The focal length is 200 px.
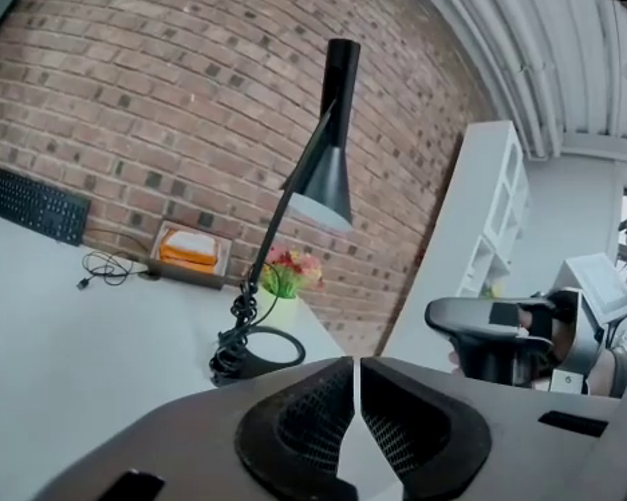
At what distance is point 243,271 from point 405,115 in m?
0.930

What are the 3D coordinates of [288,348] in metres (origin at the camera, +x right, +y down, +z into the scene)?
(-0.057, 0.206, 0.405)

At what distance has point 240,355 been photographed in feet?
0.876

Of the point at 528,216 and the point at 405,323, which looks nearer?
the point at 405,323

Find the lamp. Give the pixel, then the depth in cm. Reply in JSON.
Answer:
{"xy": [314, 172], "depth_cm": 28.8}

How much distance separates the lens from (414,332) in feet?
2.822

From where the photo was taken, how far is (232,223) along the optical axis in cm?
62.2

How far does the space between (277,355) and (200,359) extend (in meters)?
0.142

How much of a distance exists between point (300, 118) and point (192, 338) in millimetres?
673

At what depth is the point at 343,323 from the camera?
908 mm

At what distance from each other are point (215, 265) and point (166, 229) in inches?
6.06

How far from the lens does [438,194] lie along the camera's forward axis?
3.179ft

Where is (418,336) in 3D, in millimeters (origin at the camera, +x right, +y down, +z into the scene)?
(493, 419, 834)

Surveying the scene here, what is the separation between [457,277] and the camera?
751mm

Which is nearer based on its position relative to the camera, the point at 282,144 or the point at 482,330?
the point at 482,330

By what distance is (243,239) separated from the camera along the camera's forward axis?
64.6cm

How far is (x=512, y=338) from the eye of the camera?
0.090m

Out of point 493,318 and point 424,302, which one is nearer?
point 493,318
